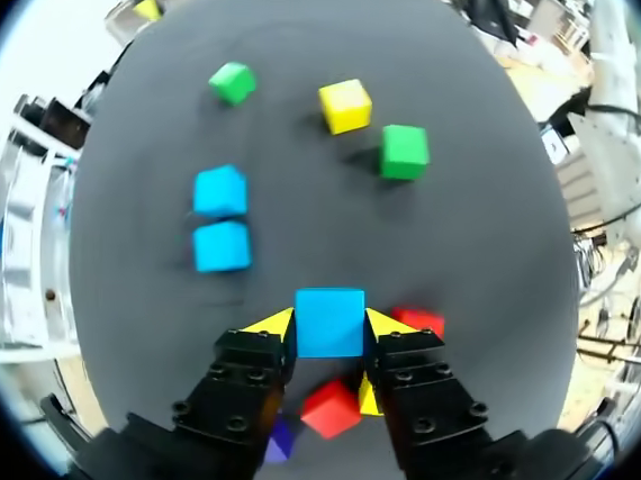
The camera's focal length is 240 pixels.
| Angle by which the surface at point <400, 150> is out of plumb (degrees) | 90 |
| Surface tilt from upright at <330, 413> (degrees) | 89 |
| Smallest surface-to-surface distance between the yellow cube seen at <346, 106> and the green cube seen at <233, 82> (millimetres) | 83 |
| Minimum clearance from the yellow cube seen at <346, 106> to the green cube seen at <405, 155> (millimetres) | 20 |
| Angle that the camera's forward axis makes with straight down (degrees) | 9 |
